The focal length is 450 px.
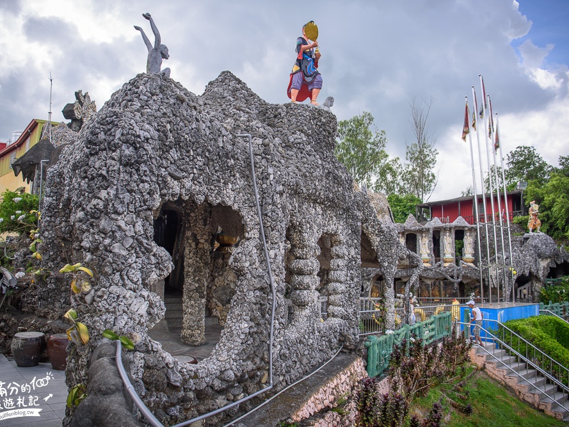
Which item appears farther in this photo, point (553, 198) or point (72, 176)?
point (553, 198)

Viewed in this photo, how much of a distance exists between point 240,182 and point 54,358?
14.1ft

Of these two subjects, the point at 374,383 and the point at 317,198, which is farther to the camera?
the point at 317,198

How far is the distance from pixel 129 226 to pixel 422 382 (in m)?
7.41

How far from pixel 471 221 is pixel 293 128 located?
87.3 ft

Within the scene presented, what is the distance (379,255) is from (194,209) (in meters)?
4.87

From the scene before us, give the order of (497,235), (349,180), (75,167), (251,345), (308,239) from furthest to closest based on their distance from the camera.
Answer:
(497,235) > (349,180) > (308,239) > (251,345) > (75,167)

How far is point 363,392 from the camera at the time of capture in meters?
5.83

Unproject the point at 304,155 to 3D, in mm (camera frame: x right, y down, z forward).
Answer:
(348, -989, 7579)

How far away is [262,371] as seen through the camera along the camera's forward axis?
5687 mm

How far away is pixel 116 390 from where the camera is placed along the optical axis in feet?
10.5

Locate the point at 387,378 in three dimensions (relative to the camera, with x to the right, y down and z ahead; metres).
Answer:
(1.96, 3.15, 8.50)

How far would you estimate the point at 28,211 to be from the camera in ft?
38.8

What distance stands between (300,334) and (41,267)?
460 centimetres

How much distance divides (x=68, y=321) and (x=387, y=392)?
5.88 m

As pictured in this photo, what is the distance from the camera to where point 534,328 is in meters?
13.5

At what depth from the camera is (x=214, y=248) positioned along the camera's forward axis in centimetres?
838

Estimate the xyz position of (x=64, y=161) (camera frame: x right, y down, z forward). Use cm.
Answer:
(-326, -77, 661)

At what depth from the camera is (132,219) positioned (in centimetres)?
416

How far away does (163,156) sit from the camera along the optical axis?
4579mm

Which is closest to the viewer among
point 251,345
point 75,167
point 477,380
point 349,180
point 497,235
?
point 75,167

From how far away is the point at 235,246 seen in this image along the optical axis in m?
7.81
